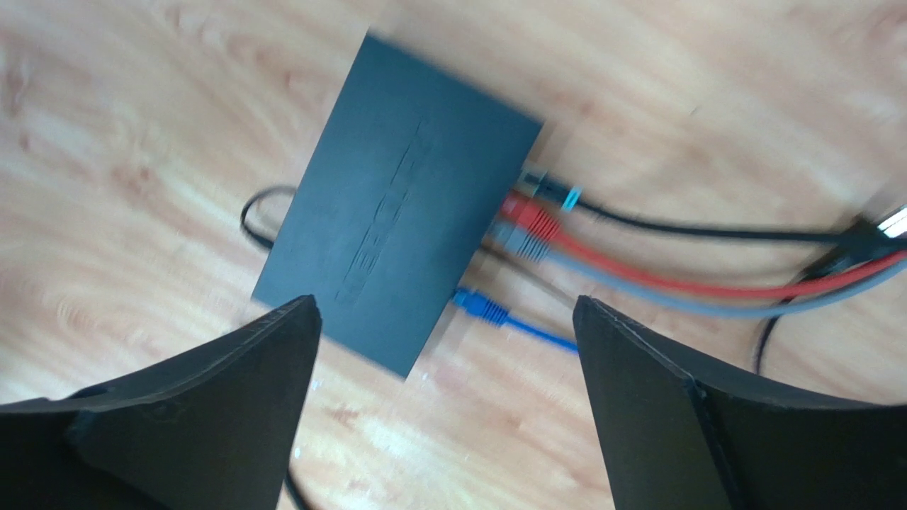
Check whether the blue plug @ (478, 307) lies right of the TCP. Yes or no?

Yes.

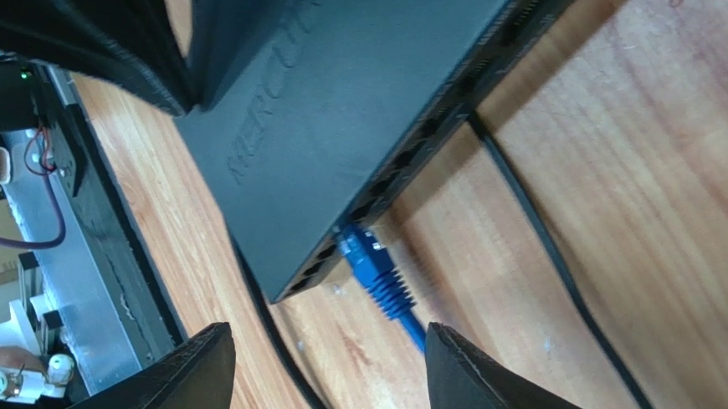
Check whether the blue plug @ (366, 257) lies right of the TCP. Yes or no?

Yes.

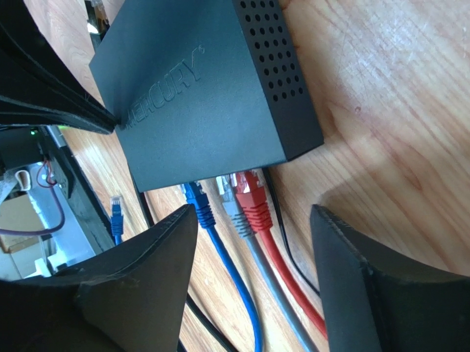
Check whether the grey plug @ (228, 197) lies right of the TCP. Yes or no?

No.

